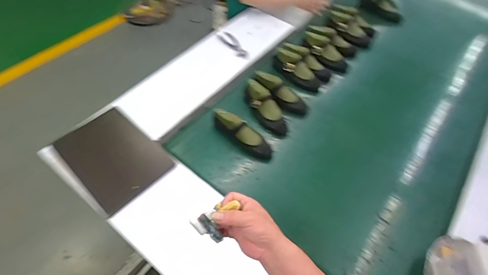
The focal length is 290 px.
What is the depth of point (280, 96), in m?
1.033
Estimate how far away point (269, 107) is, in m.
0.997
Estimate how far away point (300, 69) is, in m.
1.111
